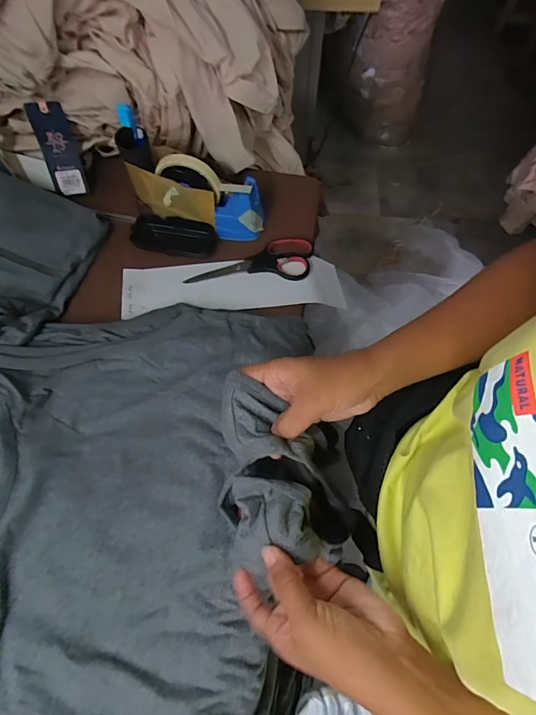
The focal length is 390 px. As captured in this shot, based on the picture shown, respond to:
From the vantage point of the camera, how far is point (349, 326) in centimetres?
75.8

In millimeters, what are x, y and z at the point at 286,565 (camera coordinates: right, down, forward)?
(13, 150, 284)

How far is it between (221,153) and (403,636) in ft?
1.966

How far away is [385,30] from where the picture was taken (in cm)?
126.7

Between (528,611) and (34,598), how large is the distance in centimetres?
41.4

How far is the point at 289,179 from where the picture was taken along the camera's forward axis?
0.625m

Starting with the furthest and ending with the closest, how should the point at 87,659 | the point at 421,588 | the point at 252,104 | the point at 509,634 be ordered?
the point at 252,104 > the point at 87,659 > the point at 421,588 > the point at 509,634

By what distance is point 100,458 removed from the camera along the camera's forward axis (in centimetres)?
44.2

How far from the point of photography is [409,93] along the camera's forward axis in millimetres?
1525

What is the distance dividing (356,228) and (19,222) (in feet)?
4.171

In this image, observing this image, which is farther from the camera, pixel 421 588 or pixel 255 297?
pixel 255 297

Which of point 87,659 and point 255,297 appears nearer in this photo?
point 87,659

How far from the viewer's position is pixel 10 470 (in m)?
0.412

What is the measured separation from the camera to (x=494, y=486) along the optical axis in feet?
0.659

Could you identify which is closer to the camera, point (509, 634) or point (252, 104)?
point (509, 634)

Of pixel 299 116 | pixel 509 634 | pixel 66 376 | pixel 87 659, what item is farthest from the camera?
pixel 299 116

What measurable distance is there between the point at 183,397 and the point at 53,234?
0.983 ft

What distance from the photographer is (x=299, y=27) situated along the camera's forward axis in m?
0.599

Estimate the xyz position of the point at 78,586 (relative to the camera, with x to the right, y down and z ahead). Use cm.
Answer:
(-18.6, 22.5, 38.7)

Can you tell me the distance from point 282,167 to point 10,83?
0.417 meters

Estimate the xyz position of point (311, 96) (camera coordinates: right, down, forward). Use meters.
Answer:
(0.170, -1.010, 1.522)

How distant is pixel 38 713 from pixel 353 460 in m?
0.362

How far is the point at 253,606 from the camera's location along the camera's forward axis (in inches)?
12.36
